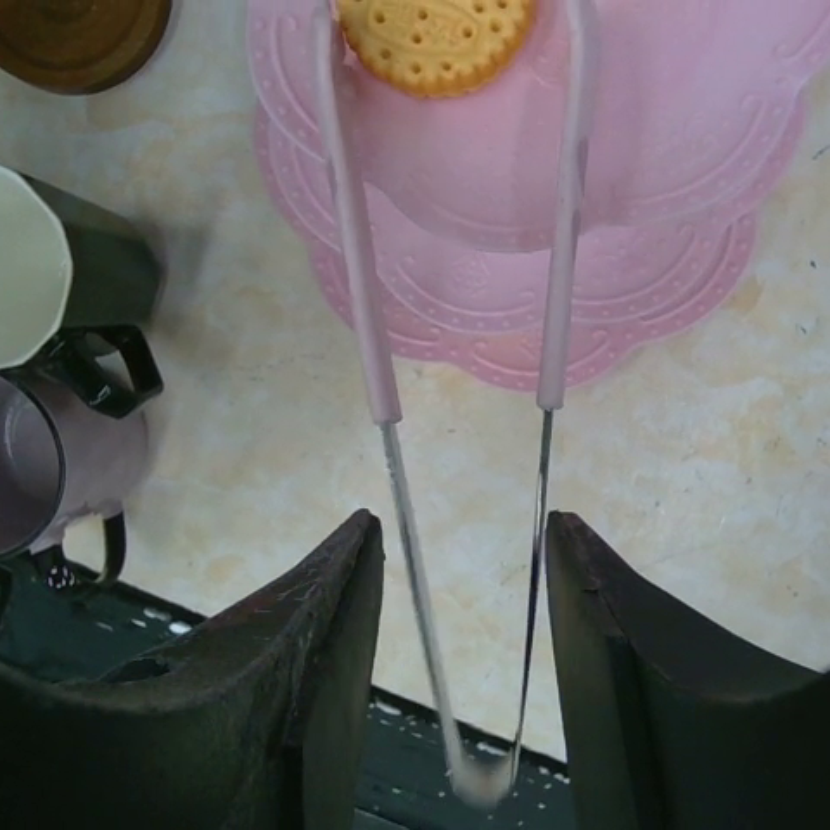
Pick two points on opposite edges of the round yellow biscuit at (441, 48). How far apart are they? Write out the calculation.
Actual size ~ 3.9 cm
Edge pixels: (353, 48), (517, 48)
Size in pixels = 517 - 353 = 164 px
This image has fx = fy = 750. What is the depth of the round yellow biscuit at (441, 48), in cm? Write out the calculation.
Depth = focal length * actual size / size in pixels = 750 * 3.9 / 164 = 17.8 cm
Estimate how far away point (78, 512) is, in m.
0.35
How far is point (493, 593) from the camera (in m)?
0.41
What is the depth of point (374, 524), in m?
0.14
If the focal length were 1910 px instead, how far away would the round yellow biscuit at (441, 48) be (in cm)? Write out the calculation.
Depth = focal length * actual size / size in pixels = 1910 * 3.9 / 164 = 45.4 cm
